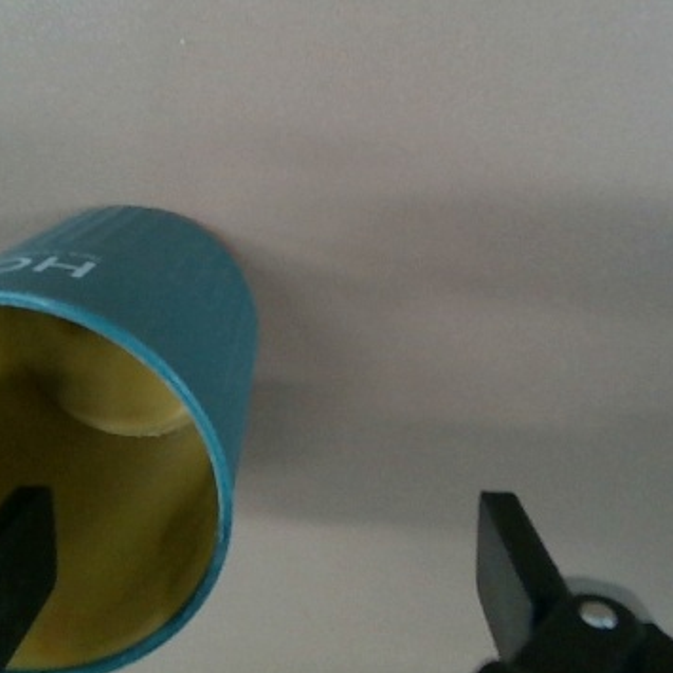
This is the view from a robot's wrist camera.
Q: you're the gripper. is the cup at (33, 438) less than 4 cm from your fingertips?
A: Nope
